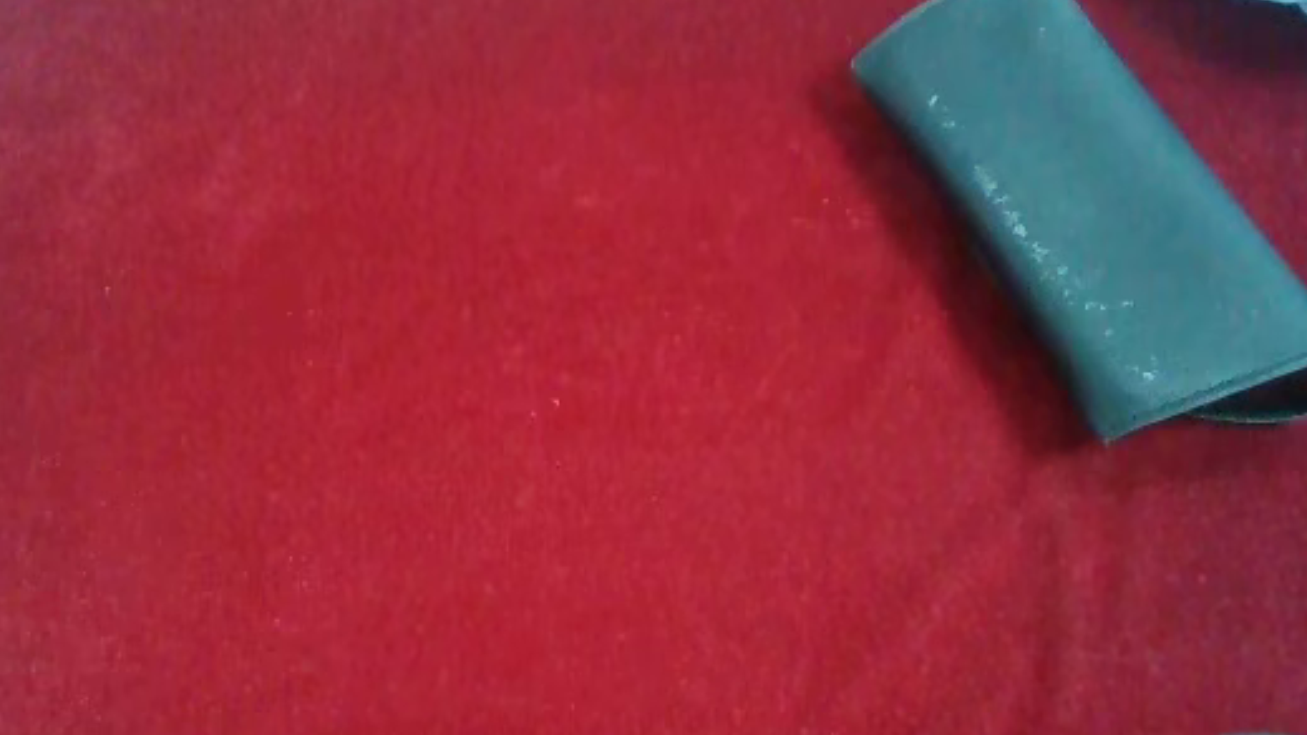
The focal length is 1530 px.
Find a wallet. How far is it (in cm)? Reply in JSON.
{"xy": [1162, 298], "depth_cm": 42.1}
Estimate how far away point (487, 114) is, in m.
0.512
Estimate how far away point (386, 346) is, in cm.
45.8
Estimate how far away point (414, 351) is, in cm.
45.6
